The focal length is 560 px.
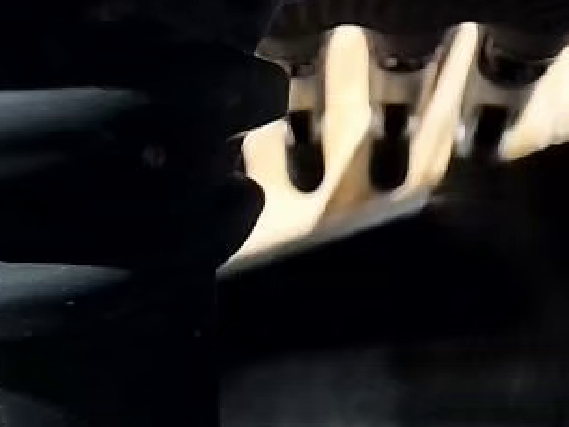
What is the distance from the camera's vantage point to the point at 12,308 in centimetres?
6.3

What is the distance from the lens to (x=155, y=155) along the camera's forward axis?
6.5 cm

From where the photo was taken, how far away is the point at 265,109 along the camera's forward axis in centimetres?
8.0

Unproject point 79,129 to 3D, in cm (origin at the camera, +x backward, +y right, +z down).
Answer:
(-5.8, -2.0, -0.8)

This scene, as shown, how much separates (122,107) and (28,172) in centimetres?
1.1

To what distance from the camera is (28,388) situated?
0.074 m

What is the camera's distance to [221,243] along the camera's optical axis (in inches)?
3.12

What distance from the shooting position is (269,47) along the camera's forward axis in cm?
11.4

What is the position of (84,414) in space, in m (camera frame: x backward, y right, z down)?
(-0.077, -0.027, 0.028)

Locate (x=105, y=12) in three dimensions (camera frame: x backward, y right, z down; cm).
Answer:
(-5.7, -1.7, -1.9)

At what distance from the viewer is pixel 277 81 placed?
8.3 cm

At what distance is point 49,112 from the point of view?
2.24 inches

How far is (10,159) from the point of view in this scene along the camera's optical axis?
0.186 ft
